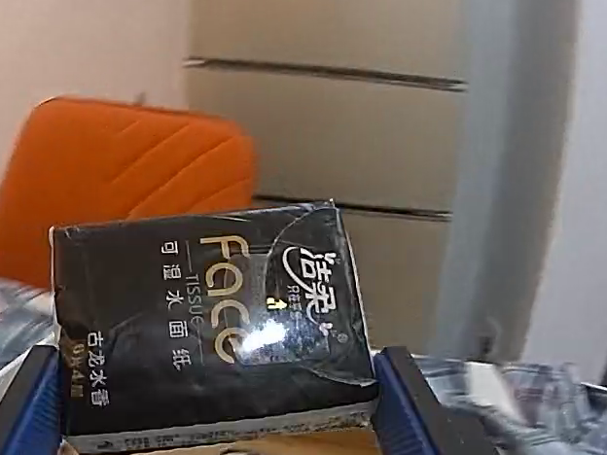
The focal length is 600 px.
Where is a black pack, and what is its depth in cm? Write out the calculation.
Pixel: (211, 322)
Endpoints: (58, 343), (364, 315)
Apparent span = √((364 − 58)² + (343 − 315)²) = 307 px
Real span ≈ 6.2 cm
Depth = focal length × real span / apparent span = 600 × 6.2 / 307 = 12.1 cm
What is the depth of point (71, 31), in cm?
167.2
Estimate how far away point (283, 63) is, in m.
1.087
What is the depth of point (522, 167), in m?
1.343
